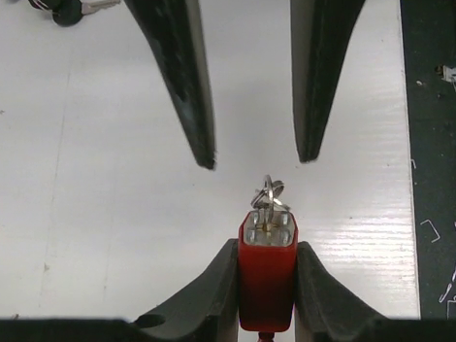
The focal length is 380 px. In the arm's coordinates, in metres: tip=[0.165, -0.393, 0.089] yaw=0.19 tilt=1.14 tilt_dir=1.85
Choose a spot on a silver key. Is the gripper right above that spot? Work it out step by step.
Silver key: at (268, 195)
Where the gripper would land: (267, 247)
Gap right in the image ≈ 0.005 m
Gap up in the image ≈ 0.014 m
Image right, in the arm's axes = (cos(yaw), sin(yaw)) = (cos(0.19), sin(0.19)) = (0.982, 0.189)
Image up, in the arm's axes = (-sin(yaw), cos(yaw)) = (-0.189, 0.982)
Move = gap right · image right + gap up · image up = 0.005 · (0.982, 0.189) + 0.014 · (-0.189, 0.982) = (0.002, 0.015) m
Goal = tip + move = (0.165, -0.393) + (0.002, 0.015) = (0.167, -0.378) m
Distance to move = √(0.002² + 0.015²) = 0.015 m
Lined up (within 0.02 m)? 0.015 < 0.02, so yes
